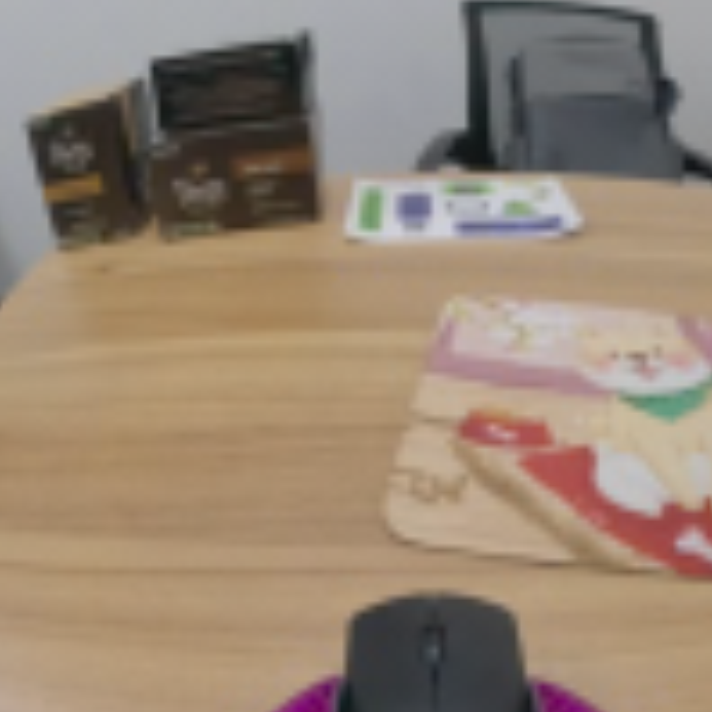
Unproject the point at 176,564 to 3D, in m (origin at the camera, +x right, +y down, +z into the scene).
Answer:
(-0.086, 0.093, 0.272)

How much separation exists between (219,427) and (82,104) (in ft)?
1.19

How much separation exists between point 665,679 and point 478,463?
0.14 meters

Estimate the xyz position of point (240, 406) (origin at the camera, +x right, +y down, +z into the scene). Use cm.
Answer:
(-6.6, 2.7, 35.8)

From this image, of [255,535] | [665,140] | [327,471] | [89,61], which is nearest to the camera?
[255,535]

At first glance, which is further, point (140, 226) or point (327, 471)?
point (140, 226)

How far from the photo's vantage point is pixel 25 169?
180.2cm

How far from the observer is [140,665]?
0.23m

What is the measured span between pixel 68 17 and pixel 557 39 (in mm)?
1377

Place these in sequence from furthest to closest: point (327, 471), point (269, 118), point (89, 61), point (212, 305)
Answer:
1. point (89, 61)
2. point (269, 118)
3. point (212, 305)
4. point (327, 471)

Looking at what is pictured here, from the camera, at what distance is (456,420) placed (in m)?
0.33

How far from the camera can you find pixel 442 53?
5.017ft

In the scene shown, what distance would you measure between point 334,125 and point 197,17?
0.52 meters

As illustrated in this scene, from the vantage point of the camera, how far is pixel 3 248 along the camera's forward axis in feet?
6.47

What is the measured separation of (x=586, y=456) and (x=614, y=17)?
123.3cm

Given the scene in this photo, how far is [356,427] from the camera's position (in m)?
0.33

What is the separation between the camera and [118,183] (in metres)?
0.55

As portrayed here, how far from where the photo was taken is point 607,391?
1.097 ft

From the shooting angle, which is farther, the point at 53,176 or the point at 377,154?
the point at 377,154

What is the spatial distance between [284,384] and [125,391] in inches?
4.14

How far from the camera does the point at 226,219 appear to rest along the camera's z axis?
0.55m

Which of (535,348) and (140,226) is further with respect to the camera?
(140,226)

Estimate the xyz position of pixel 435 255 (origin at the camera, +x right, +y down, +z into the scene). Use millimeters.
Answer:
(59, -79, 482)
